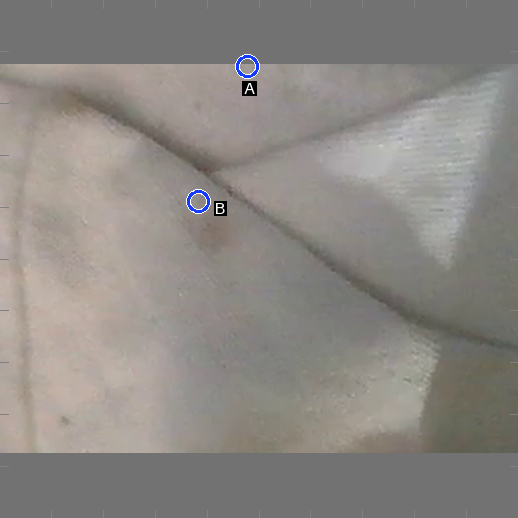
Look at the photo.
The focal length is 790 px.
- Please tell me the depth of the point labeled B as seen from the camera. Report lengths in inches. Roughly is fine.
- The z-distance from the camera to the point labeled B is 4in.
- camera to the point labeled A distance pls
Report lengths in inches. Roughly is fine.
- Looking through the camera, the point labeled A is about 4in away.
